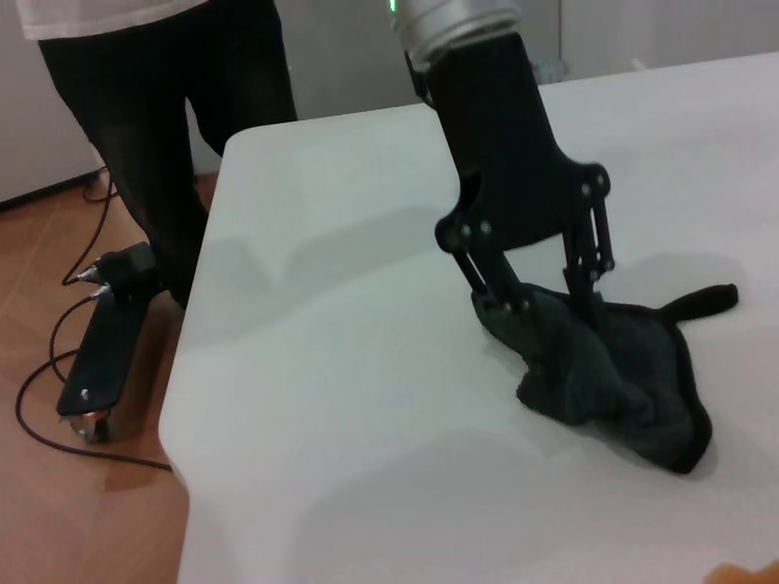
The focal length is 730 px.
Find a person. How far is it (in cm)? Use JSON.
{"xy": [160, 111], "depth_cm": 130.3}
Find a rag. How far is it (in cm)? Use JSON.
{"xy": [614, 370], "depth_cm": 34.8}
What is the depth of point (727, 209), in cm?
48.9
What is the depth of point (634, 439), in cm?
32.9
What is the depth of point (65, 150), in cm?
217.0
